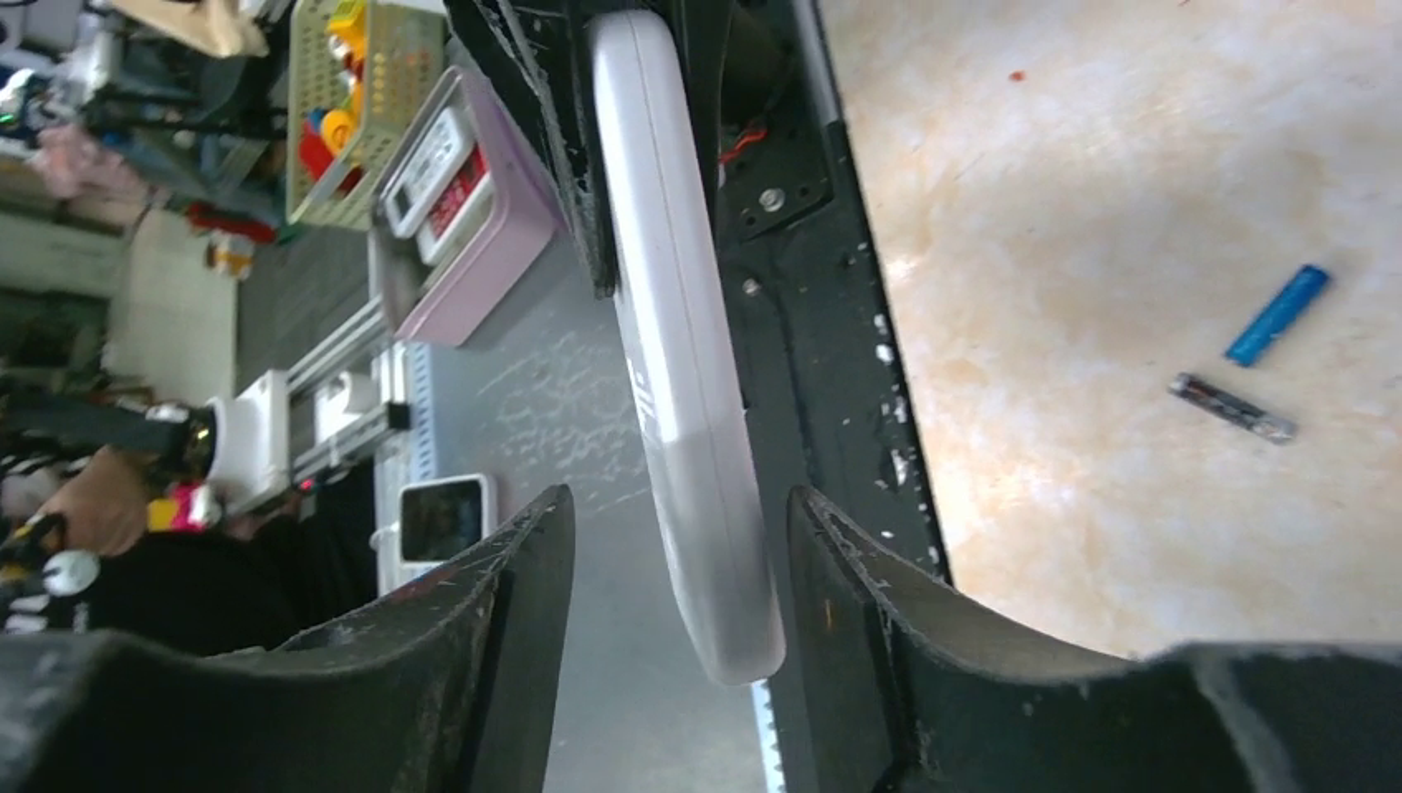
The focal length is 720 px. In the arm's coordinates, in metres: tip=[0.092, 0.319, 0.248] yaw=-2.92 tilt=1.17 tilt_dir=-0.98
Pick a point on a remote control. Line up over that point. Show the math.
Remote control: at (662, 281)
Going straight down, the gripper lands at: (682, 499)
Error right in the image ≈ 0.015 m (as if seen from straight overhead; perspective puts the point's pixel left of the landing spot)
Error up in the image ≈ 0.038 m
Image right, in the arm's axes = (cos(yaw), sin(yaw)) = (cos(-2.92), sin(-2.92)) = (-0.976, -0.220)
Image up, in the arm's axes = (-sin(yaw), cos(yaw)) = (0.220, -0.976)
Move = error right × image right + error up × image up = 0.015 × (-0.976, -0.220) + 0.038 × (0.220, -0.976) = (-0.006, -0.040) m
Target = tip + move = (0.092, 0.319) + (-0.006, -0.040) = (0.086, 0.279) m
Distance to move = √((-0.006)² + (-0.040)²) = 0.040 m
Lined up before moving (within 0.02 m)? 0.040 ≥ 0.02, so no
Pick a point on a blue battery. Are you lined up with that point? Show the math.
Blue battery: at (1277, 314)
Going straight down, the gripper lands at: (682, 499)
Error right in the image ≈ 0.098 m
Error up in the image ≈ 0.073 m
Image right, in the arm's axes = (cos(yaw), sin(yaw)) = (cos(-2.92), sin(-2.92)) = (-0.976, -0.220)
Image up, in the arm's axes = (-sin(yaw), cos(yaw)) = (0.220, -0.976)
Move = error right × image right + error up × image up = 0.098 × (-0.976, -0.220) + 0.073 × (0.220, -0.976) = (-0.080, -0.093) m
Target = tip + move = (0.092, 0.319) + (-0.080, -0.093) = (0.012, 0.226) m
Distance to move = √((-0.080)² + (-0.093)²) = 0.123 m
Lined up (within 0.02 m)? 0.123 ≥ 0.02, so no
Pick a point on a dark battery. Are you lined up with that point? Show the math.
Dark battery: at (1232, 408)
Going straight down, the gripper lands at: (682, 499)
Error right in the image ≈ 0.081 m
Error up in the image ≈ 0.038 m
Image right, in the arm's axes = (cos(yaw), sin(yaw)) = (cos(-2.92), sin(-2.92)) = (-0.976, -0.220)
Image up, in the arm's axes = (-sin(yaw), cos(yaw)) = (0.220, -0.976)
Move = error right × image right + error up × image up = 0.081 × (-0.976, -0.220) + 0.038 × (0.220, -0.976) = (-0.071, -0.055) m
Target = tip + move = (0.092, 0.319) + (-0.071, -0.055) = (0.021, 0.264) m
Distance to move = √((-0.071)² + (-0.055)²) = 0.090 m
Lined up (within 0.02 m)? 0.090 ≥ 0.02, so no
